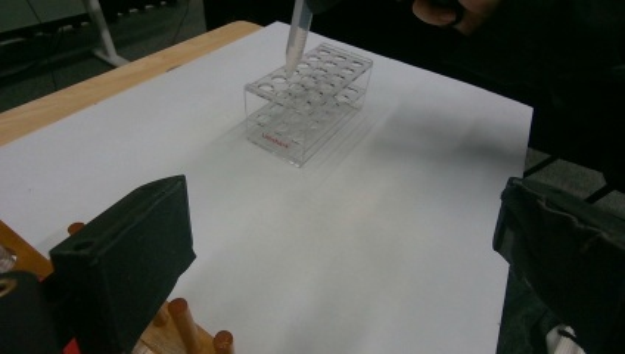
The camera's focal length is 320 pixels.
Estimate the distance that separates the spot at pixel (417, 73) and the spot at pixel (444, 103). (Unit: millimetres) Roughly is fine.
99 mm
Estimate the real-world distance between the spot at pixel (154, 87) and the spot at pixel (151, 81). (Unit: millimetres) Roughly is fine.
17 mm
The spot at pixel (460, 137) — depth? (Unit: millimetres) Roughly is fine.
429 mm
